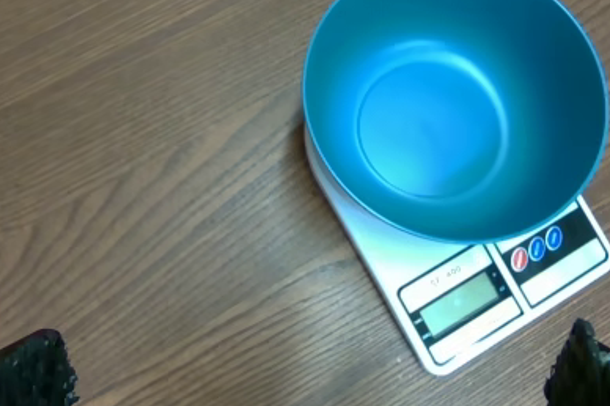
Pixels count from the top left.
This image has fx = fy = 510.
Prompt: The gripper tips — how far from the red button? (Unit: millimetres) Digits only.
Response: 276

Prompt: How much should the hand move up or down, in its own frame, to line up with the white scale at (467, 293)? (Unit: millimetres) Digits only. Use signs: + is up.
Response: -139

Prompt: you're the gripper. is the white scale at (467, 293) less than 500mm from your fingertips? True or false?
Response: true

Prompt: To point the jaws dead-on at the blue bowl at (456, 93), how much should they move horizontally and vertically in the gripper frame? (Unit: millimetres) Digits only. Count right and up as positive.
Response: (91, -27)

